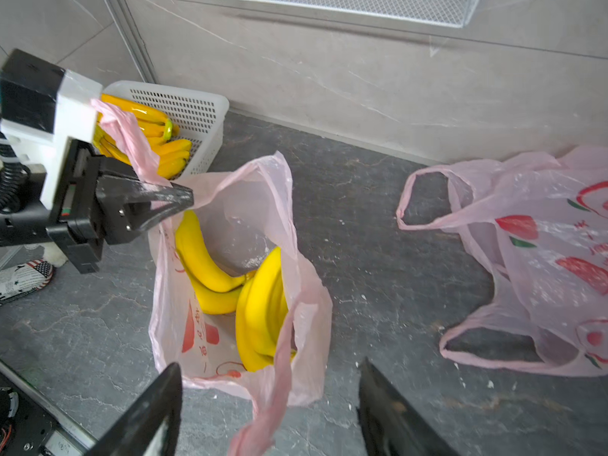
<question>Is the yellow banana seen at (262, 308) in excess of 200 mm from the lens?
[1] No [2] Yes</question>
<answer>2</answer>
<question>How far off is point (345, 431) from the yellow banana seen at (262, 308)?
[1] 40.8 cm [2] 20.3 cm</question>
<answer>2</answer>
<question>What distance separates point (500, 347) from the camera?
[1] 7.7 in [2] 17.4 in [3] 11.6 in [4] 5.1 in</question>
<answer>2</answer>
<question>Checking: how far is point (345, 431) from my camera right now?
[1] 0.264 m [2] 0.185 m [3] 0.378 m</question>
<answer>3</answer>
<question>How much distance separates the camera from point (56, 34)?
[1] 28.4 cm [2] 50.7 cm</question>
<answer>2</answer>
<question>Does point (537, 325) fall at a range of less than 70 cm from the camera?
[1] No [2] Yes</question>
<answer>2</answer>
